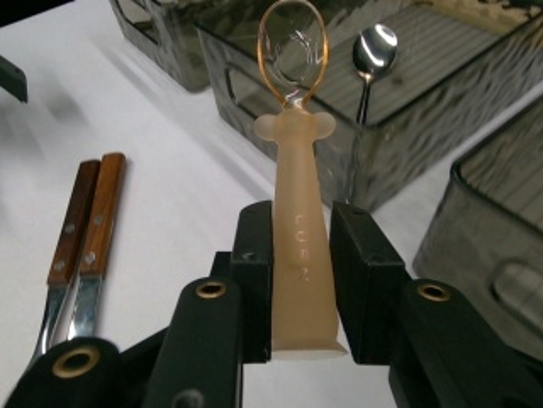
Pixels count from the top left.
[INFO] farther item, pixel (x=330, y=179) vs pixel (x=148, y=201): Pixel (x=148, y=201)
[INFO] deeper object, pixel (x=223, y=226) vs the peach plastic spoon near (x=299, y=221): Pixel (x=223, y=226)
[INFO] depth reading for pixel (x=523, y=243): 0.129 m
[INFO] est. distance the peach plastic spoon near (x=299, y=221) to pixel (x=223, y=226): 0.141 m
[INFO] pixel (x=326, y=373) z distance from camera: 0.173 m
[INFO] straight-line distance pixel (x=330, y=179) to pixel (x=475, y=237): 0.083 m
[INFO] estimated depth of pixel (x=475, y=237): 0.147 m
